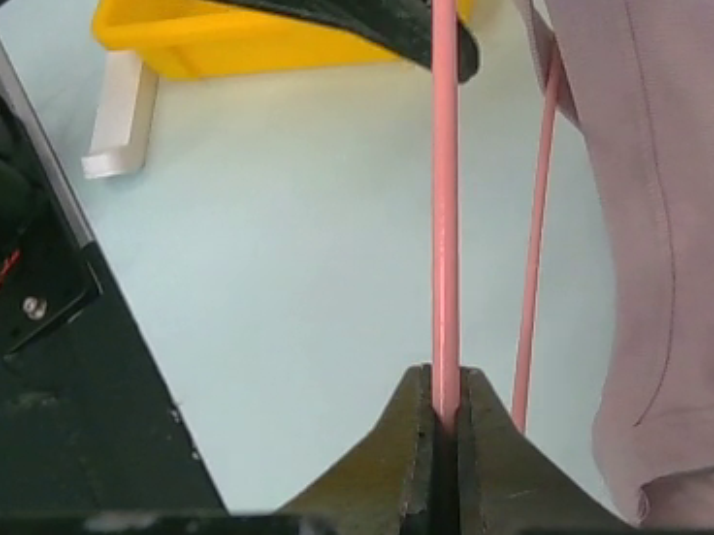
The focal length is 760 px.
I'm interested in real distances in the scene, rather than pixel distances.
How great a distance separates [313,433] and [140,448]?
0.103 m

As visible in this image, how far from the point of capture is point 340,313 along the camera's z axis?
421 millimetres

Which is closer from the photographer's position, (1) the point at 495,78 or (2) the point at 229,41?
(1) the point at 495,78

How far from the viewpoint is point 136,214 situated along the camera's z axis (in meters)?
0.515

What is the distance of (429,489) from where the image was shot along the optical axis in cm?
8.6

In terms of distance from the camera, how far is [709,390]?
31.5 cm

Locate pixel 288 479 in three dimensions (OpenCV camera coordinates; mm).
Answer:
(-34, 109, 391)

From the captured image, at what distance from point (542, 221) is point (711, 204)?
88mm

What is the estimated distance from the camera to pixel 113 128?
0.526m

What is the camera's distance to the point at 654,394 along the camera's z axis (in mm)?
319

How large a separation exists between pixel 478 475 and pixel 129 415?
0.388m

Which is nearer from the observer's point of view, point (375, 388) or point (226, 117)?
point (375, 388)

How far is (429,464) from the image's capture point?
9.4 cm

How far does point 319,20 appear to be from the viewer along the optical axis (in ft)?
0.566

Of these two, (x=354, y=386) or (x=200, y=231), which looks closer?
(x=354, y=386)

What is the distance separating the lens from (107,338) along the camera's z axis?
0.475 m

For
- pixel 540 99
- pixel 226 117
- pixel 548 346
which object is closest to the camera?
pixel 548 346

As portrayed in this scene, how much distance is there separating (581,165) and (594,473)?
6.52 inches

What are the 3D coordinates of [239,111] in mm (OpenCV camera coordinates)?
(-76, -103, 520)

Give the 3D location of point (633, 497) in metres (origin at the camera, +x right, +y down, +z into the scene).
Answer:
(0.115, 0.096, 0.301)

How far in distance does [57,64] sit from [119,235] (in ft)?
0.619

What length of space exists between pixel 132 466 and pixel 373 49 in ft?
0.917

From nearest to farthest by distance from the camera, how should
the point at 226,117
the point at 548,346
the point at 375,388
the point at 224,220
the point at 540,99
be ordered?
1. the point at 548,346
2. the point at 375,388
3. the point at 540,99
4. the point at 224,220
5. the point at 226,117
